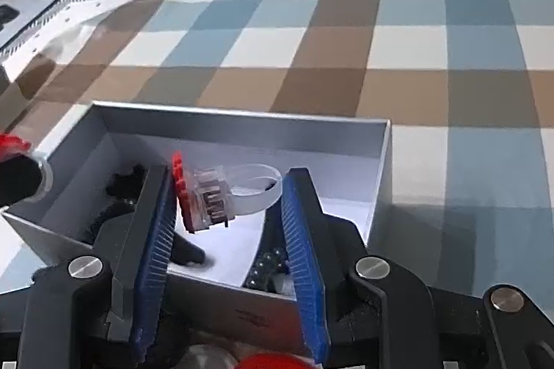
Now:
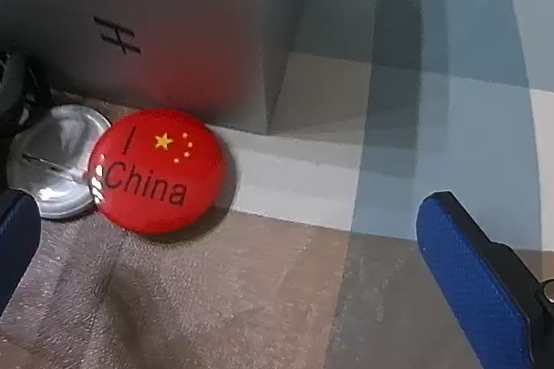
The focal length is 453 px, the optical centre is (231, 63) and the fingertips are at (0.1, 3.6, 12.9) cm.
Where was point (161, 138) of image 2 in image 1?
out of view
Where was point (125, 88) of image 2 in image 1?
[246, 333]
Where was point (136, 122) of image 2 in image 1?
[257, 363]
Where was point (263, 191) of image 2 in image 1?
out of view
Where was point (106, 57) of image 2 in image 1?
[236, 325]
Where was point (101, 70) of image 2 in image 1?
[229, 323]
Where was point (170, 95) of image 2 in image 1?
[282, 345]
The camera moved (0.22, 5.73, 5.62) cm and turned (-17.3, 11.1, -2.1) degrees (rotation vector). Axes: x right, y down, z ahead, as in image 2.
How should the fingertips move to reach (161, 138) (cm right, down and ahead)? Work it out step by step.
Match in image 1: out of view, so can't triangulate
Depth ≈ 13.8 cm
Right of the camera = (x − centre x) × depth / focal length = (161 − 231) × 13.8 / 453 = -2.1 cm
Down from the camera = (y − centre y) × depth / focal length = (138 − 63) × 13.8 / 453 = 2.3 cm
Offset = (right, down, depth) − fingertips = (-2.1, 2.3, 13.8) − (0.1, 3.6, 12.9) = (-2.2, -1.3, 0.9) cm
Between the fingers? maybe
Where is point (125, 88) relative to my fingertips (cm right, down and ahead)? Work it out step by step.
Match in image 1: (246, 333)
Lens distortion: too large to triangulate
Depth ≈ 14.8 cm
Right of the camera = (x − centre x) × depth / focal length = (125 − 231) × 14.8 / 453 = -3.5 cm
Down from the camera = (y − centre y) × depth / focal length = (88 − 63) × 14.8 / 453 = 0.8 cm
Offset = (right, down, depth) − fingertips = (-3.5, 0.8, 14.8) − (0.1, 3.6, 12.9) = (-3.6, -2.8, 1.9) cm
Between the fingers? no
